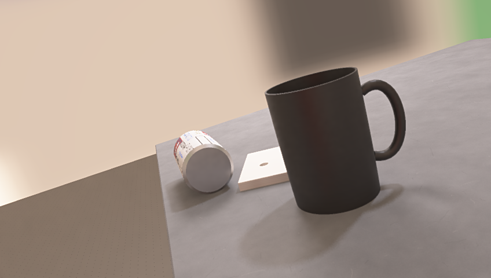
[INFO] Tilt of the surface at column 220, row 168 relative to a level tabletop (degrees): 90°
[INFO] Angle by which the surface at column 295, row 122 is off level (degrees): 90°
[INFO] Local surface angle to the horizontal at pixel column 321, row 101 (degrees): 90°
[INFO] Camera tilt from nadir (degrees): 76°
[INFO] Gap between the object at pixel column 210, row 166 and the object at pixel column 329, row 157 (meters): 0.103m
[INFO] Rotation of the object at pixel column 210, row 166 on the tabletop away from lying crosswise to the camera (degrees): 74°
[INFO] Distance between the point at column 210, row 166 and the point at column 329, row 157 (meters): 0.188m
